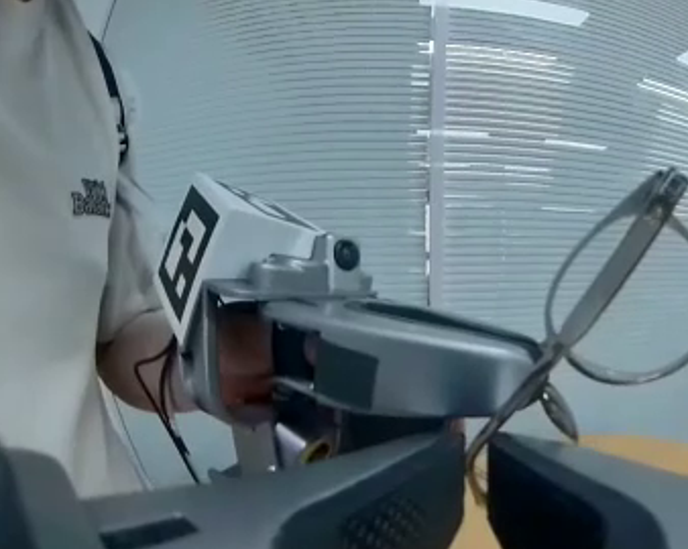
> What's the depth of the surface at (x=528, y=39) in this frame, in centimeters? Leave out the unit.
55.7
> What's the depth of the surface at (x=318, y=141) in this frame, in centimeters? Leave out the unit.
73.3
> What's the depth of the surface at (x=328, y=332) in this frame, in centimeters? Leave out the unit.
10.6
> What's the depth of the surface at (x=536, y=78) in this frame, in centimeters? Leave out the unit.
56.7
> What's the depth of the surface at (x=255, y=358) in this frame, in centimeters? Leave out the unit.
13.7
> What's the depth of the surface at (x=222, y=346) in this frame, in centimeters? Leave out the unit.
13.0
